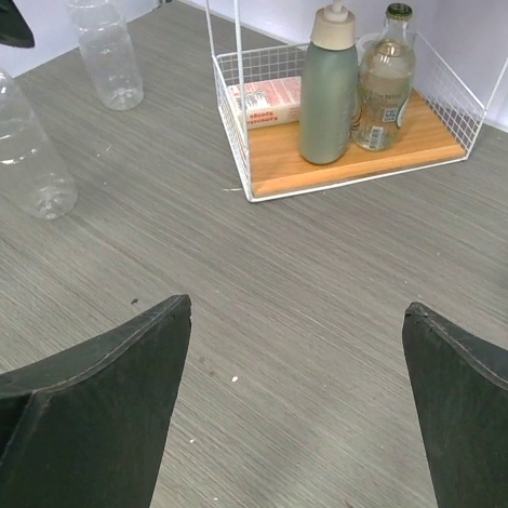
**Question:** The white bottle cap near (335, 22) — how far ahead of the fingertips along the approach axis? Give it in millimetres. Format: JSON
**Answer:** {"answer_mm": 366}

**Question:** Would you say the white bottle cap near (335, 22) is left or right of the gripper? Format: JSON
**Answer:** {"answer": "right"}

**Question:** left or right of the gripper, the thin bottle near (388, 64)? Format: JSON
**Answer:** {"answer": "right"}

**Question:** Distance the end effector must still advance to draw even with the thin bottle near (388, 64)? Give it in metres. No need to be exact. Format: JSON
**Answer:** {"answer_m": 0.38}

